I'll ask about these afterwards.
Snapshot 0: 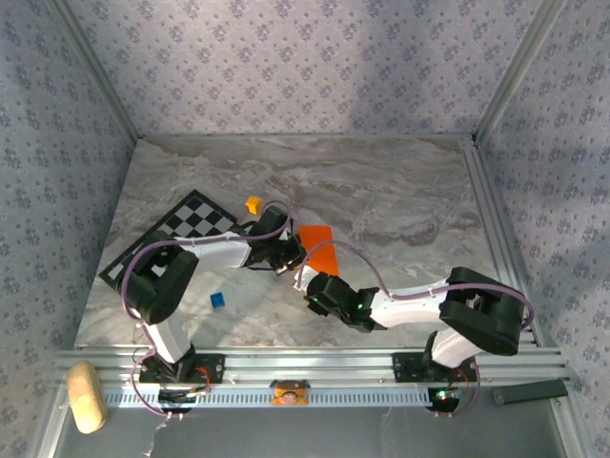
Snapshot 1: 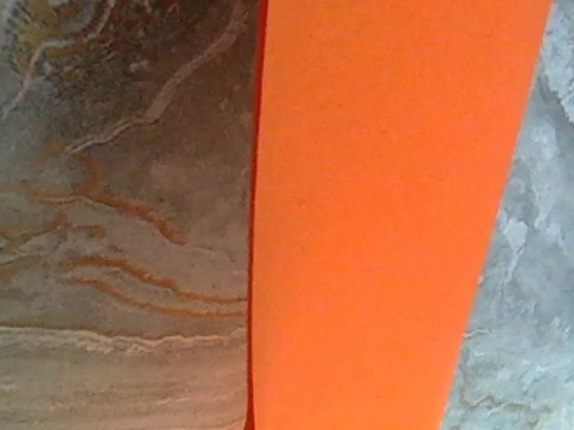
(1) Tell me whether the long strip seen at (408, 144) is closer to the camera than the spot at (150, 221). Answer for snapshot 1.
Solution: no
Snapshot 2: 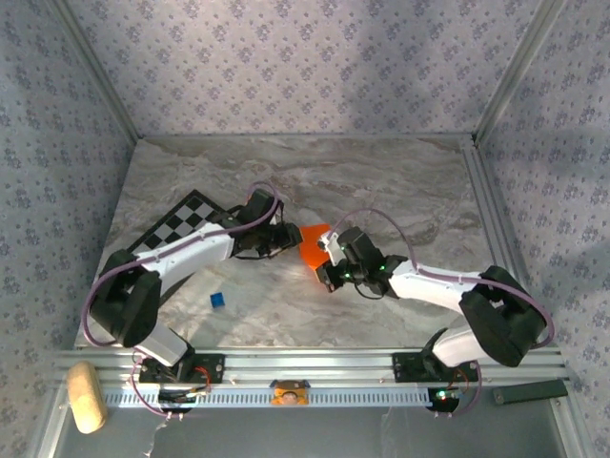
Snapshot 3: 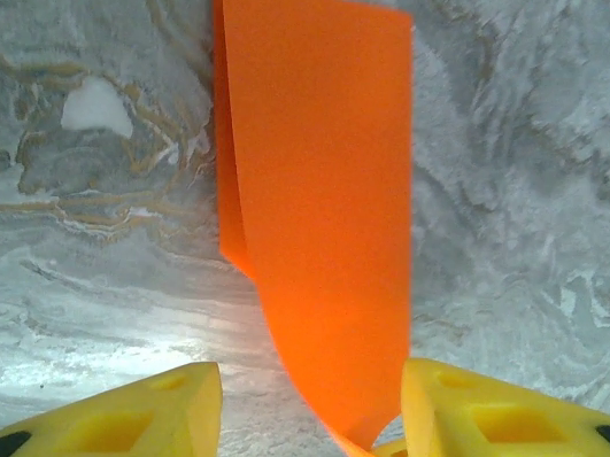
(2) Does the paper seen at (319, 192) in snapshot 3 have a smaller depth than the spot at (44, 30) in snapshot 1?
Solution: no
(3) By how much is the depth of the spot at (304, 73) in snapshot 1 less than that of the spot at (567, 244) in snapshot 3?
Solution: 24.4 centimetres
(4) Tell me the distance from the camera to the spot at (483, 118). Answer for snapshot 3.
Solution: about 24.9 centimetres
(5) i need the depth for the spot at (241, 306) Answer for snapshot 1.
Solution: about 11.1 centimetres
